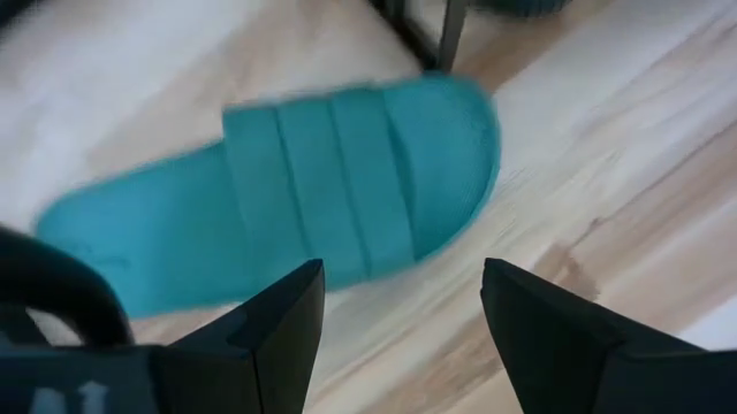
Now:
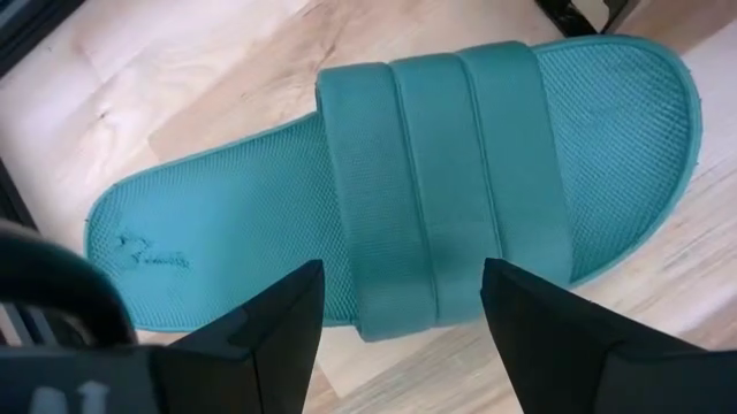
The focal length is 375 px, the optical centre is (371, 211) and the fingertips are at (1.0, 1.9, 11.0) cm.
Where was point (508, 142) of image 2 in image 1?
[362, 162]
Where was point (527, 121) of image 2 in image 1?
[376, 145]
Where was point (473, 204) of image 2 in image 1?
[339, 210]
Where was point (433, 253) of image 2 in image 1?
[312, 247]
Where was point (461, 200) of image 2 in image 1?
[330, 208]
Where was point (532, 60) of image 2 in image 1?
[380, 98]
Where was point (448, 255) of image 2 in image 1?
[322, 248]
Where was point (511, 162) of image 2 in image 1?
[365, 178]
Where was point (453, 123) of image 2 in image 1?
[322, 149]
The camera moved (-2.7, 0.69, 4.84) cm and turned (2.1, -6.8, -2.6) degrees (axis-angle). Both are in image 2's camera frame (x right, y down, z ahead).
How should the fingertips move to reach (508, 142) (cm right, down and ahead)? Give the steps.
Same point in image 1: (362, 162)
Lens distortion: small
Corrected for the turn = (362, 162) rotated by (-2.1, 6.8, 2.6) degrees = (408, 176)
Disparity in x = 408 - 508 = -100 px
Pixels from centre = 408 - 371 = 37 px
Depth = (focal length · move right - pixels from centre · move ahead) / disparity = (375 · (-2.7) - 37 · 4.84) / (-100) = (-1012.5 - 179.08) / (-100) = -1191.58 / (-100) = 11.9 cm
Right of the camera = (x - centre x) · depth / focal length = (508 - 371) · 11.9 / 375 = 4.3 cm
Down from the camera = (y - centre y) · depth / focal length = (142 - 211) · 11.9 / 375 = -2.2 cm
Offset = (right, down, depth) - fingertips = (4.3, -2.2, 11.9) - (1.0, 1.9, 11.0) = (3.3, -4.1, 0.9) cm
If I closed now, would that point be between the fingertips? no
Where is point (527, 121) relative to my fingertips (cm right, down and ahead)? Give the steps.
Same point in image 1: (376, 145)
Lens distortion: small
Corrected for the turn = (376, 145) rotated by (-2.1, 6.8, 2.6) degrees = (423, 160)
Disparity in x = 423 - 527 = -104 px
Pixels from centre = 423 - 371 = 52 px
Depth = (focal length · move right - pixels from centre · move ahead) / disparity = (375 · (-2.7) - 52 · 4.84) / (-104) = (-1012.5 - 251.68) / (-104) = -1264.18 / (-104) = 12.2 cm
Right of the camera = (x - centre x) · depth / focal length = (527 - 371) · 12.2 / 375 = 5.1 cm
Down from the camera = (y - centre y) · depth / focal length = (121 - 211) · 12.2 / 375 = -2.9 cm
Offset = (right, down, depth) - fingertips = (5.1, -2.9, 12.2) - (1.0, 1.9, 11.0) = (4.1, -4.8, 1.2) cm
If I closed now, would that point be between the fingertips? no
